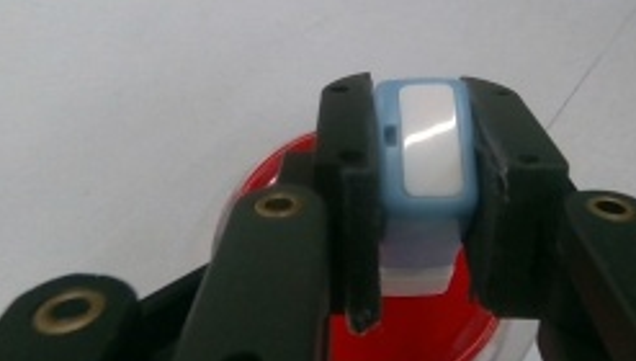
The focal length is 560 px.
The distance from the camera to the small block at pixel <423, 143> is 9 cm.
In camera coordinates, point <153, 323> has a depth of 6 cm.
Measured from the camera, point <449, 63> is 19 cm away.
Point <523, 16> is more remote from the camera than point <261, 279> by 15 cm.
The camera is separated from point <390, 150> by 9 cm.
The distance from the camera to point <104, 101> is 19 cm.
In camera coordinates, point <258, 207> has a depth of 8 cm.
